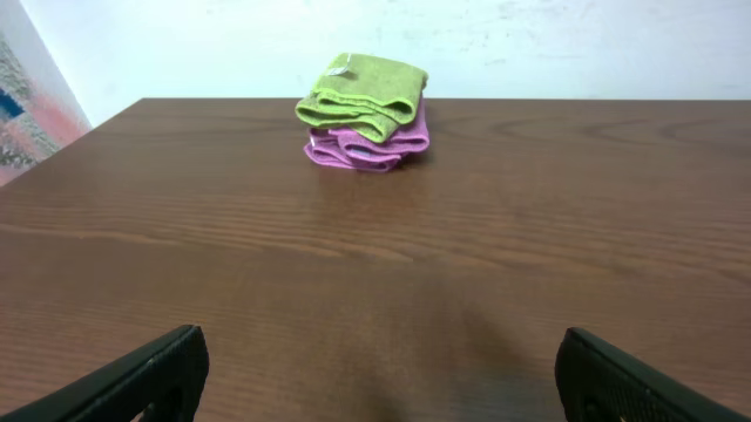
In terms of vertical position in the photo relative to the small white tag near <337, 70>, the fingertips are further down.
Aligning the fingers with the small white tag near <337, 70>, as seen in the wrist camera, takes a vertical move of 2.6 centimeters up.
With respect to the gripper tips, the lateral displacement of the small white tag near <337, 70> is 4.7 centimeters left.
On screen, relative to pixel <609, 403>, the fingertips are higher.
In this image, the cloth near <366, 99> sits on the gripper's left.
